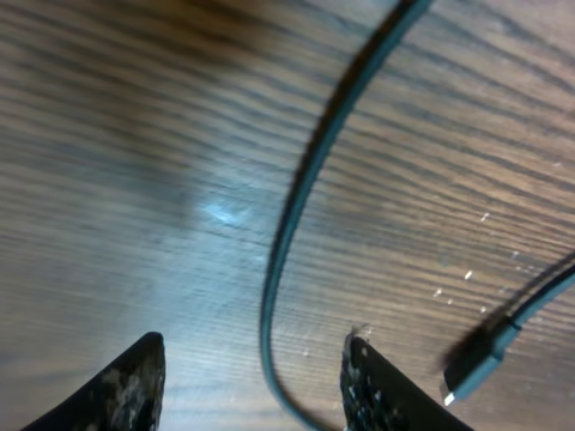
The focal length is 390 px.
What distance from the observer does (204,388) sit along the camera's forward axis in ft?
0.506

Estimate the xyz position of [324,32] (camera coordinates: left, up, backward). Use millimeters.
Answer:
(-7, 38, -81)

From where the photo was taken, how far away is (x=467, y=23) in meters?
0.082

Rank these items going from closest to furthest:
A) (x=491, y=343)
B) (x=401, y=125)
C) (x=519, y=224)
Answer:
(x=401, y=125) < (x=519, y=224) < (x=491, y=343)

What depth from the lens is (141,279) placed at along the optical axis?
11.7 cm

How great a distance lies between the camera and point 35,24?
0.074 metres

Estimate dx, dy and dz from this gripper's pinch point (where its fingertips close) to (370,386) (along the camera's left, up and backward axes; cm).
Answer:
(-2.4, 0.2, 2.1)

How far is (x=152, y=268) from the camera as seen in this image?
0.376 ft

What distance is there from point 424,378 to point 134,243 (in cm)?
12.5

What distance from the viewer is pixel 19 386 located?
0.146 m

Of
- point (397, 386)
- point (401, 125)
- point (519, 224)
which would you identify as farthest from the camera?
point (519, 224)

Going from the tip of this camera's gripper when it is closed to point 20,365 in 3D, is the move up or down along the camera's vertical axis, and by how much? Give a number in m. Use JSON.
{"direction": "down", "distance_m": 0.023}

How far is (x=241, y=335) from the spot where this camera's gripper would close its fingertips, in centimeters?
4.3

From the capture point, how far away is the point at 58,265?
0.111 m

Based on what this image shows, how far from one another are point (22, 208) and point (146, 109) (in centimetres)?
4.7

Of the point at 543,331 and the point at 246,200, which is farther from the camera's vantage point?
the point at 543,331

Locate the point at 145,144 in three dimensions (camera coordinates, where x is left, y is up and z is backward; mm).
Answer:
(34, 17, -91)

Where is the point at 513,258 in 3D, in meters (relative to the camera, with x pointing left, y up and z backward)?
(-0.069, -0.013, -0.124)

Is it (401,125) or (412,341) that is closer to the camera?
(401,125)

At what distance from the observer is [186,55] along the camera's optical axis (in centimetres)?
8.1

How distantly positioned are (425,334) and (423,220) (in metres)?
0.053

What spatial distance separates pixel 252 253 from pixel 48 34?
0.073 metres

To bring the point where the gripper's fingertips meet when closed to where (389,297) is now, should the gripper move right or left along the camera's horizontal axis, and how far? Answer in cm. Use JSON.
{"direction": "right", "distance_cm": 4.2}

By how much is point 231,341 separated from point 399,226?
0.071 metres

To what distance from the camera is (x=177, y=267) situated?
0.115 meters

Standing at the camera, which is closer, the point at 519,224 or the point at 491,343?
the point at 519,224

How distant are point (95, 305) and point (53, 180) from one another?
0.047 meters
